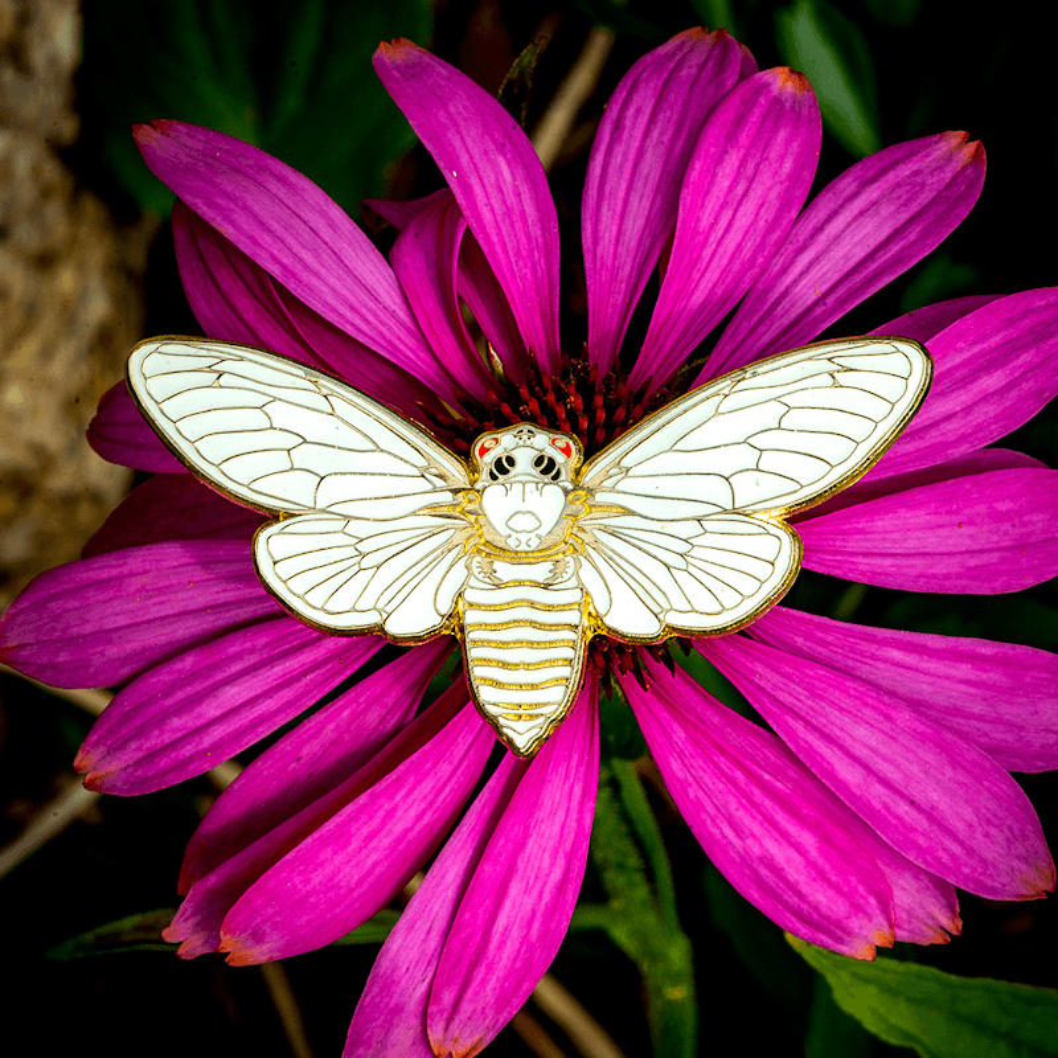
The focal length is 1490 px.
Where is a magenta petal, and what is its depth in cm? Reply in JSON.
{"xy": [644, 172], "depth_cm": 12.8}
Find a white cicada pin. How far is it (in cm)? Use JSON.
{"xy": [532, 503], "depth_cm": 10.3}
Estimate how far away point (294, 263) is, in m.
0.12
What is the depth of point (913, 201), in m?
0.12
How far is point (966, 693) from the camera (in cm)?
12.0
